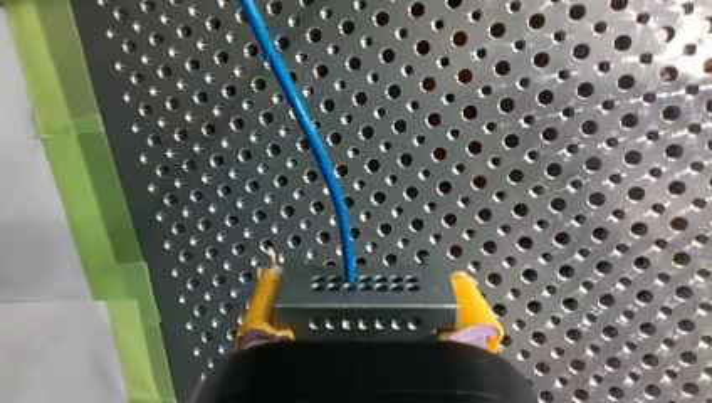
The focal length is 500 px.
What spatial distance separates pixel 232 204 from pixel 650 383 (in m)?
0.278

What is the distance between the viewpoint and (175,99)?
1.064 ft

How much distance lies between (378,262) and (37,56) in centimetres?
26.4

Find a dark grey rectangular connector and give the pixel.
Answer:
(365, 291)

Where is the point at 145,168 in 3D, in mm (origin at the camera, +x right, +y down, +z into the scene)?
(-142, -31, 338)

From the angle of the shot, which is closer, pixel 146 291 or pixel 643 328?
pixel 643 328

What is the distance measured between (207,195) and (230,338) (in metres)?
0.103

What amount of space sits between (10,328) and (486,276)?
37.0 centimetres

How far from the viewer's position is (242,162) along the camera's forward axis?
32.2 cm

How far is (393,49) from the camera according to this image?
286mm

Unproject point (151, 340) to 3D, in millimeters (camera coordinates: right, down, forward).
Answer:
(-150, 91, 370)

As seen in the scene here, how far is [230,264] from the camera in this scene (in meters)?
0.344

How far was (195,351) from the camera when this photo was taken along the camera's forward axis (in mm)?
365

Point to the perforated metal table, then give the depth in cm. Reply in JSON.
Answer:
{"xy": [544, 168], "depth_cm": 28.4}

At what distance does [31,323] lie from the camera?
0.395 m

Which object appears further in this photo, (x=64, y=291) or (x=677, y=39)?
(x=64, y=291)

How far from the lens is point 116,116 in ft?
1.094

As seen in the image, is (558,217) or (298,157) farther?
(298,157)

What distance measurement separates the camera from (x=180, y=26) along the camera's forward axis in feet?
1.016
